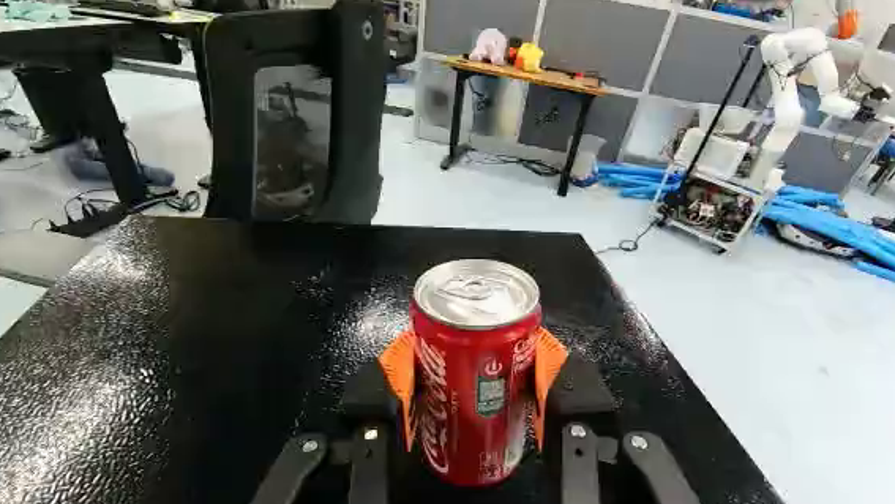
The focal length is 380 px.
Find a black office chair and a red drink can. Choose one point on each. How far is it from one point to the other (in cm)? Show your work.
Black office chair: pixel (294, 106), depth ≈ 50.6 cm
Red drink can: pixel (475, 357), depth ≈ 14.6 cm
Offset in the image plane ≈ 35.8 cm
Depth offset = 50.6 − 14.6 = 36.0 cm
Distance = √(offset in the image plane² + depth offset²) = √(35.8² + 36.0²) = 50.8 cm
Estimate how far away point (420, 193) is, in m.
2.456
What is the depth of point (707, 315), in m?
1.815
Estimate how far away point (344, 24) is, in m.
0.471
